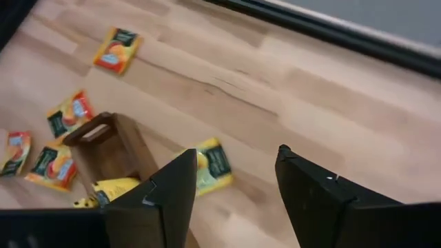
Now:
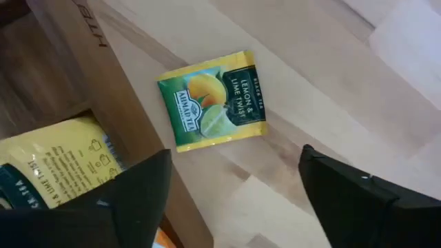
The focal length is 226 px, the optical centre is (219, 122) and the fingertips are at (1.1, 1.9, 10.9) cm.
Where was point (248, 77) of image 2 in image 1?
[218, 151]
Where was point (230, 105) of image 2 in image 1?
[211, 167]
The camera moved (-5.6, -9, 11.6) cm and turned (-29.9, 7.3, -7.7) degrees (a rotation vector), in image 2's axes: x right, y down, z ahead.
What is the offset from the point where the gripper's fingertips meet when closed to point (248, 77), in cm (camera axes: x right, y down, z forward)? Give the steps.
In image 1: (218, 151)
Lens distortion: small
Without the rotation = (218, 151) rotated by (29.9, -7.3, 7.7) degrees = (192, 25)
Disparity in x = 192 - 248 = -56 px
Pixels from centre = 192 - 219 = -27 px
Depth = (focal length · move right - pixels from centre · move ahead) / disparity = (226 · (-5.6) - (-27) · 11.6) / (-56) = (-1265.6 - (-313.2)) / (-56) = -952.4 / (-56) = 17.0 cm
Right of the camera = (x - centre x) · depth / focal length = (248 - 219) · 17.0 / 226 = 2.2 cm
Down from the camera = (y - centre y) · depth / focal length = (77 - 122) · 17.0 / 226 = -3.4 cm
From the fingertips = (right, down, depth) - fingertips = (2.2, -3.4, 17.0) - (1.1, 1.9, 10.9) = (1.1, -5.3, 6.1) cm
Between the fingers? no
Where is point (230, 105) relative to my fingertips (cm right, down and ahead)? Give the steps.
In image 1: (211, 167)
Lens distortion: small
Without the rotation = (211, 167) rotated by (29.9, -7.3, 7.7) degrees = (183, 42)
Disparity in y = 42 - 105 = -63 px
Pixels from centre = 42 - 122 = -80 px
Depth = (focal length · move down - pixels from centre · move ahead) / disparity = (226 · (-9) - (-80) · 11.6) / (-63) = (-2034 - (-928)) / (-63) = -1106 / (-63) = 17.6 cm
Right of the camera = (x - centre x) · depth / focal length = (230 - 219) · 17.6 / 226 = 0.9 cm
Down from the camera = (y - centre y) · depth / focal length = (105 - 122) · 17.6 / 226 = -1.3 cm
From the fingertips = (right, down, depth) - fingertips = (0.9, -1.3, 17.6) - (1.1, 1.9, 10.9) = (-0.2, -3.2, 6.7) cm
Between the fingers? no
